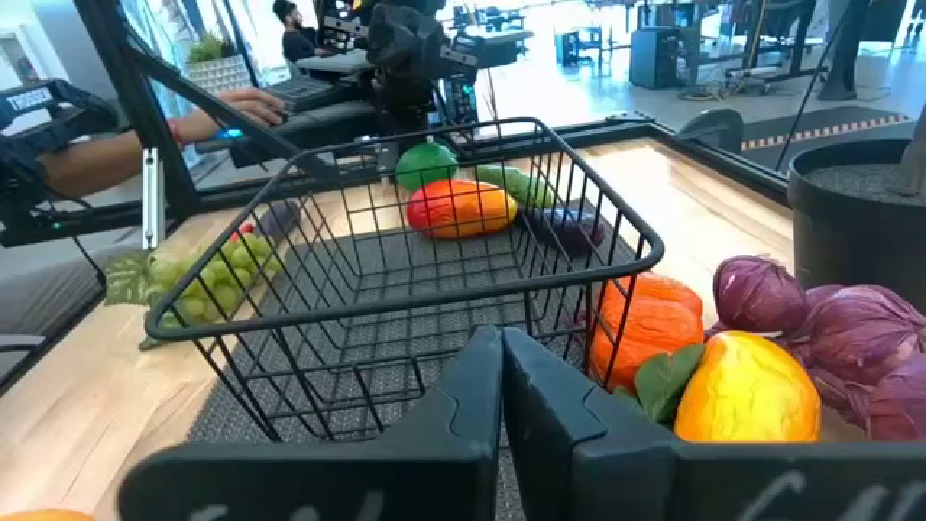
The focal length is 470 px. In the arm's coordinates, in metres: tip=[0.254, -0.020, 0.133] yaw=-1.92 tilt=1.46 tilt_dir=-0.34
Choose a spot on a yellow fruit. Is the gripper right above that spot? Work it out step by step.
Yellow fruit: pixel (750, 398)
Spot straight below the gripper: below the image
Offset right in the image: about 0.108 m
Offset up in the image: about 0.070 m
Image right, in the arm's axes = (cos(yaw), sin(yaw)) = (cos(-1.92), sin(-1.92)) = (-0.342, -0.940)
Image up, in the arm's axes = (-sin(yaw), cos(yaw)) = (0.940, -0.342)
Move = offset right * image right + offset up * image up = 0.108 * (-0.342, -0.940) + 0.070 * (0.940, -0.342) = (0.029, -0.125) m
New position = tip + move = (0.254, -0.020) + (0.029, -0.125) = (0.283, -0.145) m
Length of the move = sqrt(0.029^2 + (-0.125)^2) = 0.128 m
Lined up (within 0.02 m)? 0.128 >= 0.02, so no
